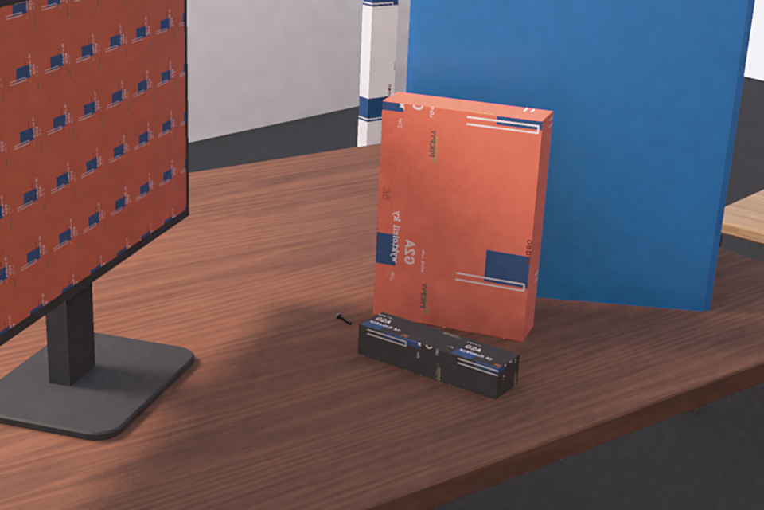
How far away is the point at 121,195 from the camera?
133.4 cm

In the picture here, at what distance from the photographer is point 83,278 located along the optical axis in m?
1.276

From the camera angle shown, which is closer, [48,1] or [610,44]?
[48,1]

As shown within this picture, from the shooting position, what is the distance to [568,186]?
5.154 ft

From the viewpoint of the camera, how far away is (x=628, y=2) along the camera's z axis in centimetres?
148.5

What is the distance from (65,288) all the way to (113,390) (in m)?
0.128

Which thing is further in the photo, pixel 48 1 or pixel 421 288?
pixel 421 288

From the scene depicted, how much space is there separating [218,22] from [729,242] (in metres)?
2.087

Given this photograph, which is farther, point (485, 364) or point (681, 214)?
point (681, 214)

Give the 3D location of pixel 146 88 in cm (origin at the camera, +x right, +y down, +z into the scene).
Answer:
(-26.1, -18.4, 135.9)

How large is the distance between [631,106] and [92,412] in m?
0.751

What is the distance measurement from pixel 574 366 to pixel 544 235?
228 mm

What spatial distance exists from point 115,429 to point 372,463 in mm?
259

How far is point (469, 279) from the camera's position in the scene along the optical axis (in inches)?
58.49

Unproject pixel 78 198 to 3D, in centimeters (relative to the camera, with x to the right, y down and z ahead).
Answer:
(-30.8, -5.8, 124.3)

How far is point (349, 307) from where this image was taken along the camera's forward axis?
1.565 meters

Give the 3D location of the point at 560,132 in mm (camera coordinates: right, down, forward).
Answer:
(226, -154, 1548)

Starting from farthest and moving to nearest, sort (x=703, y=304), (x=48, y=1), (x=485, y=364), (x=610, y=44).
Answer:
(x=703, y=304)
(x=610, y=44)
(x=485, y=364)
(x=48, y=1)

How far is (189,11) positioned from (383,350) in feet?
11.147

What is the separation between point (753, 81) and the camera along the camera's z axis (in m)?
6.336

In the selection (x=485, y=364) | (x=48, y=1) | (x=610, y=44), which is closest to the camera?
(x=48, y=1)

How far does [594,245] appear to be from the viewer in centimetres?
159.3

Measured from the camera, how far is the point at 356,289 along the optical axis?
162.5 cm
